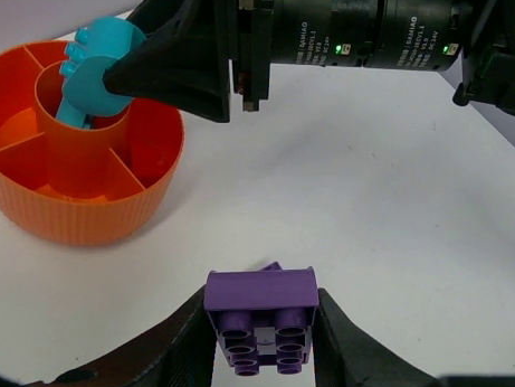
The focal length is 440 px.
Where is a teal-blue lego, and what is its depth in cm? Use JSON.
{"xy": [99, 65], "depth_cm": 26.0}
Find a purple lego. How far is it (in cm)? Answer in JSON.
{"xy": [263, 319], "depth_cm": 12.5}
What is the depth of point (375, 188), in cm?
55.2
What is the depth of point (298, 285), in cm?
12.3
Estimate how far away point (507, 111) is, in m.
0.239
